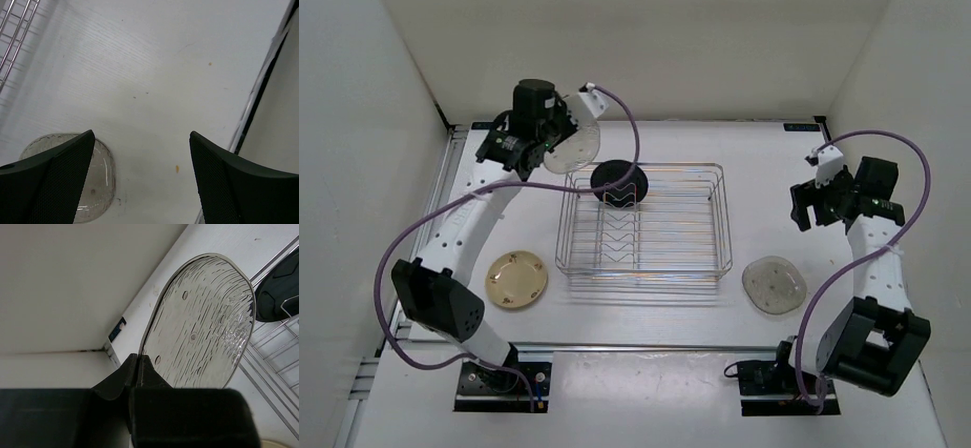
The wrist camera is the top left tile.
- how far is the black strip at <262, 88> away from the gripper tips
Use inches. Return JSON.
- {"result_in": 12.0}
